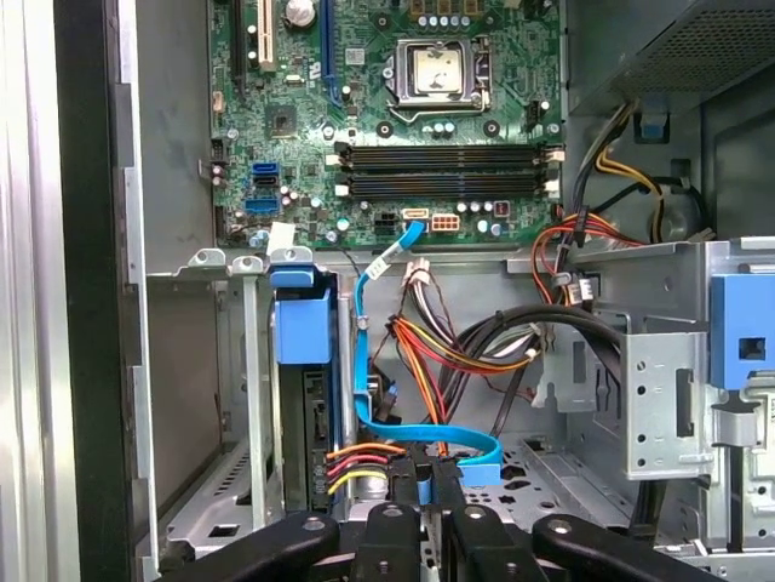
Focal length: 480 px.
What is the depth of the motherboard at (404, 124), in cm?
34.1
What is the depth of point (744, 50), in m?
0.259
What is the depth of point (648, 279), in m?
0.240
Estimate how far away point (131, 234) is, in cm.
18.5
